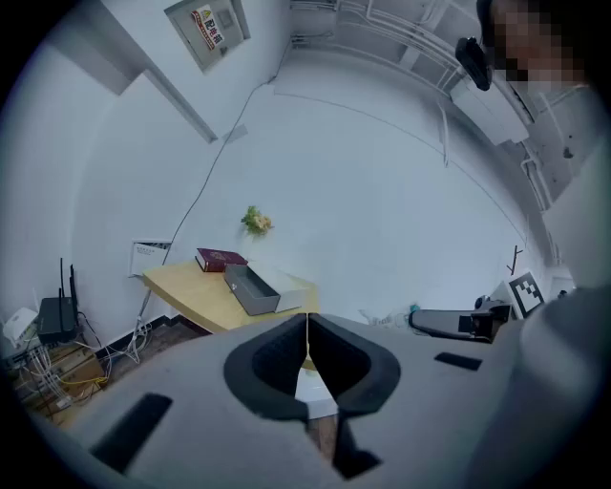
The range from the camera to the box at x=252, y=287 is 20.8 inches.
The camera sees point x=334, y=245 at a depth of 33.8 inches.
Point x=276, y=357 lies at roughly 2.6 inches from the camera.
Taking depth into account, the box at x=252, y=287 and point x=286, y=246 are 15.0 inches apart.
Measured point to point, point x=276, y=357 and point x=435, y=238 are 49.7 inches apart.
From the viewpoint of this photo, point x=286, y=246 is 34.1 inches away.
In camera coordinates, point x=435, y=238 has a depth of 33.7 inches.
From where the picture was taken, point x=368, y=186 is about 33.8 inches away.
